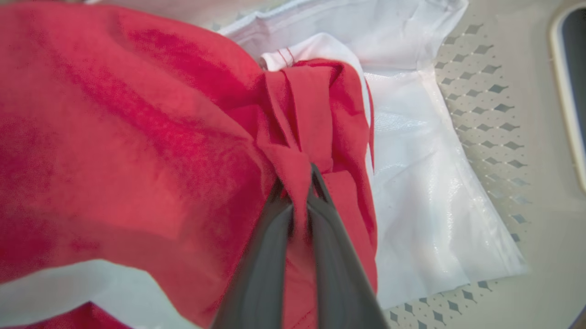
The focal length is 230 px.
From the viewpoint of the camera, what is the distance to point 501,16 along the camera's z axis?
108mm

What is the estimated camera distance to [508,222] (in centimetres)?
14.9

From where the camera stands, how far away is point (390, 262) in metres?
0.176

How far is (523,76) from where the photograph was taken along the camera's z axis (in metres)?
0.117

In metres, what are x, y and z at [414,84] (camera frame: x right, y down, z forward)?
(0.094, -0.056, 0.172)

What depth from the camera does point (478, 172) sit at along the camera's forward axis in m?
0.165

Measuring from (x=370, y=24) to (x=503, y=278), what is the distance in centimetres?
19.0

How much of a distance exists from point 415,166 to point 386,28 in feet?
0.333

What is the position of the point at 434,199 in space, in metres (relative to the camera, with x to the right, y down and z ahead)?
(0.107, 0.033, 0.166)

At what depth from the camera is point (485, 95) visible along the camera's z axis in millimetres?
141

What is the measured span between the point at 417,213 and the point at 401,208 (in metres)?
0.012

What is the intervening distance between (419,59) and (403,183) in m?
0.091

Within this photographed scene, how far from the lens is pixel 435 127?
173 mm

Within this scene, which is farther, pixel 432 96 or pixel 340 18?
pixel 432 96

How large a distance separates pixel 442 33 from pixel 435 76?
48 mm

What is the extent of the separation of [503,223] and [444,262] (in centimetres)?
5.0

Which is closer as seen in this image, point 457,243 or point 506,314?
point 506,314

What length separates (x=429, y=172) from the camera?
0.554ft

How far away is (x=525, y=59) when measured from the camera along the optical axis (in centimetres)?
11.2

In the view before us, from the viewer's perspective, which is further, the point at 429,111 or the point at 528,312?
the point at 429,111

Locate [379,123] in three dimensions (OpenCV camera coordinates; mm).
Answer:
(68, -26, 176)
